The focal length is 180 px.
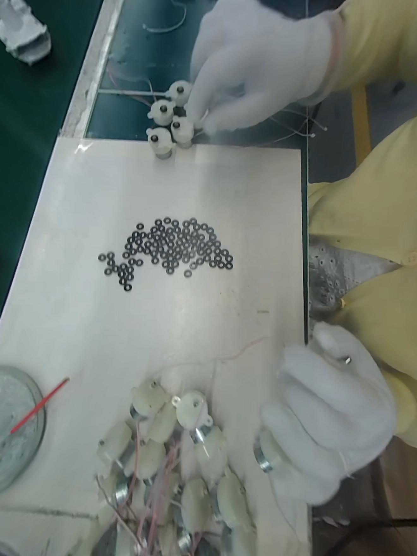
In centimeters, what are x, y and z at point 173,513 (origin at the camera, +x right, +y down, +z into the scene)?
(-3.4, 22.6, 17.6)

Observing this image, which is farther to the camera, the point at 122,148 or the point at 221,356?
the point at 122,148

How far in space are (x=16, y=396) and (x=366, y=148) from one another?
2.236 ft

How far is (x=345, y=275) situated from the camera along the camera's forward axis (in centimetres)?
22.7

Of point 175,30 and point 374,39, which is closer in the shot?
point 374,39

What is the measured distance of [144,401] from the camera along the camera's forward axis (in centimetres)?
18.8

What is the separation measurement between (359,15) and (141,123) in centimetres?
29.7

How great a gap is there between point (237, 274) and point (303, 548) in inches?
11.35

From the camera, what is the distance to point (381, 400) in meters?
0.118

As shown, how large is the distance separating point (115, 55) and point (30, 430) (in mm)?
585

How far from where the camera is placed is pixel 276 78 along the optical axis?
183mm

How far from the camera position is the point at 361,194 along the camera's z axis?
198 millimetres

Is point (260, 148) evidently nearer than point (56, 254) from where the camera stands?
No

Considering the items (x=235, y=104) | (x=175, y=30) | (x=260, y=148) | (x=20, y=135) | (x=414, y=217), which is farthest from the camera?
(x=20, y=135)

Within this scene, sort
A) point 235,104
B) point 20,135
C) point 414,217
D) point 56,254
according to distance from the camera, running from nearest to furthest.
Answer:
point 414,217 → point 235,104 → point 56,254 → point 20,135

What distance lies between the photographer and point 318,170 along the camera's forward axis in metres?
0.408

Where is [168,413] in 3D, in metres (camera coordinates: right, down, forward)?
(-0.042, 0.143, 0.194)

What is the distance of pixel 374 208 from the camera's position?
0.186 m

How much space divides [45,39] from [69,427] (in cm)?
59.2

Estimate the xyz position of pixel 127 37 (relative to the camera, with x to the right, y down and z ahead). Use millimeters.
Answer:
(-146, -434, 331)

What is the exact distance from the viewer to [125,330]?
0.231m

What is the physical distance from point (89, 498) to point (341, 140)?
2.131ft

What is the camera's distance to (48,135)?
26.30 inches
